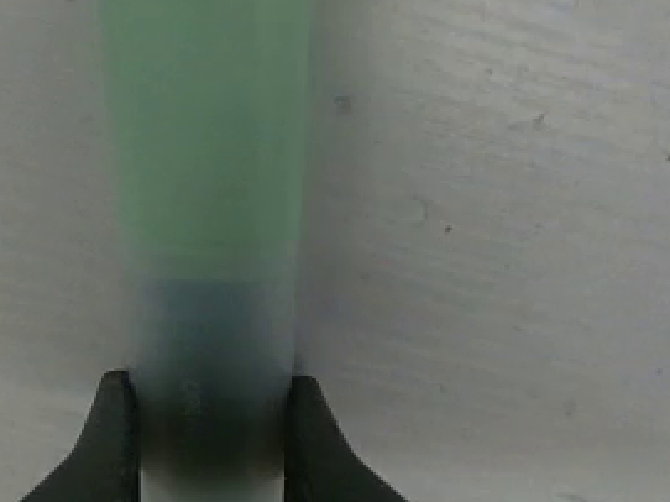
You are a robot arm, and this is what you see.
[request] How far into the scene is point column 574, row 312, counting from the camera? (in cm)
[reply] ~14.6 cm
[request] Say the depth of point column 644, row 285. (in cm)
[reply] ~14.4 cm
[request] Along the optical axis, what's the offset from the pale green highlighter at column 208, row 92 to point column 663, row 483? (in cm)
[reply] ~5.7 cm
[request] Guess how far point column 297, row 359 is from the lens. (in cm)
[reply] ~14.9 cm
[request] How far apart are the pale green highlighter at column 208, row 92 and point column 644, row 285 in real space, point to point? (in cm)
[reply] ~7.1 cm
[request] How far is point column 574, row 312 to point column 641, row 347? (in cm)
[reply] ~1.3 cm
